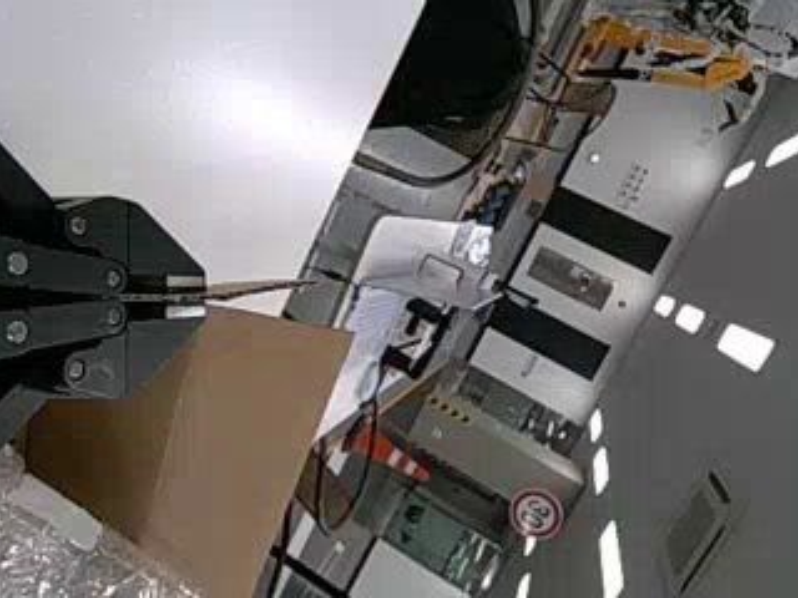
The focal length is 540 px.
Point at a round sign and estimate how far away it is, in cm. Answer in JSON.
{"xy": [537, 514], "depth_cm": 477.7}
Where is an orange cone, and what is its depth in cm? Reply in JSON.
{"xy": [387, 454], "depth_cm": 487.2}
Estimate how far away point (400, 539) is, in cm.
1241.6
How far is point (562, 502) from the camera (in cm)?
784.2
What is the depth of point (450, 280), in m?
1.459
